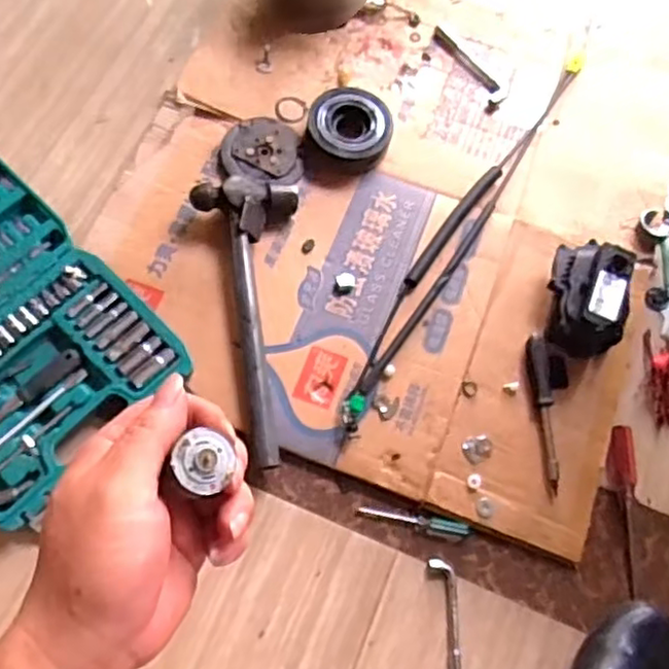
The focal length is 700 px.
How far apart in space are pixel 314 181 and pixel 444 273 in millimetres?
195

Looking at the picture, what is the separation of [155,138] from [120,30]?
0.620ft

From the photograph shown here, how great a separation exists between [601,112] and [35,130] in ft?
2.385

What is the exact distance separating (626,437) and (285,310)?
39.8cm

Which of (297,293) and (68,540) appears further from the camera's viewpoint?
(297,293)

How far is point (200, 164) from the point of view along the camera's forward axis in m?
0.847

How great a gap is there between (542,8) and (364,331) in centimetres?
57.5

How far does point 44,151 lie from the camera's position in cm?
85.5

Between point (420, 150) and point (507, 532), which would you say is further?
point (420, 150)

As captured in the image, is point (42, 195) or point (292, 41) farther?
point (292, 41)

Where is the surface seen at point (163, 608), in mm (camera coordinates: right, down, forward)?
(-74, 118, 302)

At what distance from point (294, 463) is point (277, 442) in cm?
3.9

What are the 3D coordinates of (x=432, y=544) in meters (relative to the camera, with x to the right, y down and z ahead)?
(0.101, 0.216, 0.719)

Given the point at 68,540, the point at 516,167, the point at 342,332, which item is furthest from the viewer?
the point at 516,167

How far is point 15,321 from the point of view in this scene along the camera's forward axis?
73.2 cm

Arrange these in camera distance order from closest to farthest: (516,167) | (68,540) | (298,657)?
(68,540), (298,657), (516,167)

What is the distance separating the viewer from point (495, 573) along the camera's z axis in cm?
71.6

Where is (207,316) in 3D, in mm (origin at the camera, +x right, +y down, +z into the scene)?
(-140, -20, 773)

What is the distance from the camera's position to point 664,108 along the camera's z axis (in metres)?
0.930

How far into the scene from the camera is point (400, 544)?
71.5 cm

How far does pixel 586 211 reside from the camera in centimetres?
85.5

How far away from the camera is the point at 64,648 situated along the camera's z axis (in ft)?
0.865

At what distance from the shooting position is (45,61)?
35.76 inches
